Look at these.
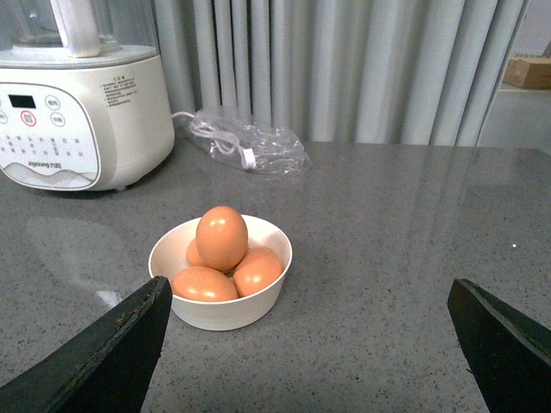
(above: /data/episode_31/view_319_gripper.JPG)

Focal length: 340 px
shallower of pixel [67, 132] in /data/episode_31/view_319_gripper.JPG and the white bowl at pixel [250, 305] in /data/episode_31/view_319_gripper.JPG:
The white bowl at pixel [250, 305] in /data/episode_31/view_319_gripper.JPG.
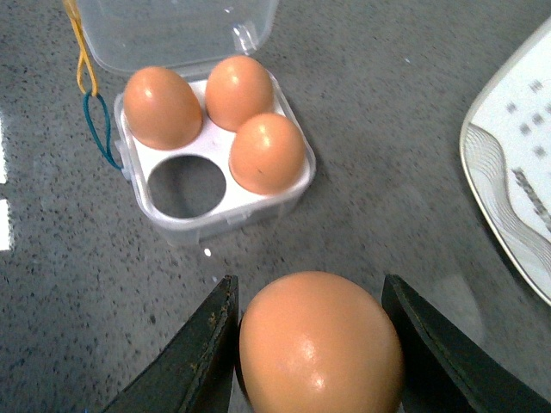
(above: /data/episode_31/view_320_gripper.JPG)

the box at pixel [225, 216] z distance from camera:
17.9 centimetres.
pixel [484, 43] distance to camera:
33.3 centimetres.
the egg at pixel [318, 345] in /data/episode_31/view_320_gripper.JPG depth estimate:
7.3 centimetres.
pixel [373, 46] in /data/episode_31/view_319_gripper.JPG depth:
59.4 centimetres.
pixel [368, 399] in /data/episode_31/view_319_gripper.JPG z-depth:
22.8 centimetres.
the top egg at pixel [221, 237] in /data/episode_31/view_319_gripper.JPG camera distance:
26.9 centimetres.
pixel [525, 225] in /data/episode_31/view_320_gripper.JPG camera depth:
19.3 centimetres.
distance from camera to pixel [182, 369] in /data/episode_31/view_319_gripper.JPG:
24.5 centimetres.
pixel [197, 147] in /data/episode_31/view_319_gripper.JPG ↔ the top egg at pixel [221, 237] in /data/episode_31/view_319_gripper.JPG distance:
40.6 centimetres.
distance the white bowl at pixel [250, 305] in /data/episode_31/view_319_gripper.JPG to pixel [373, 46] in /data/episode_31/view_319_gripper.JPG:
52.8 centimetres.
